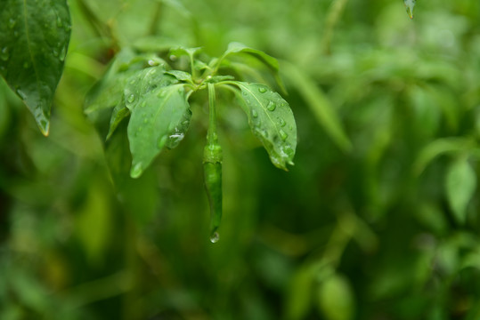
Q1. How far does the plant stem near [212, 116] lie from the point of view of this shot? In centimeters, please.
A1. 35.3

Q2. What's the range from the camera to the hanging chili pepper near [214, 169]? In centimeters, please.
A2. 34.7

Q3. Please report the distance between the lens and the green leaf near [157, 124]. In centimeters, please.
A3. 33.0

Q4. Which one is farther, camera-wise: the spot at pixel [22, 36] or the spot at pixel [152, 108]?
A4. spot at pixel [22, 36]

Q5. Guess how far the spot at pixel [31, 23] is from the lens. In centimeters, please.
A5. 38.9

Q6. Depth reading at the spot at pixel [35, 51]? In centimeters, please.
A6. 38.9

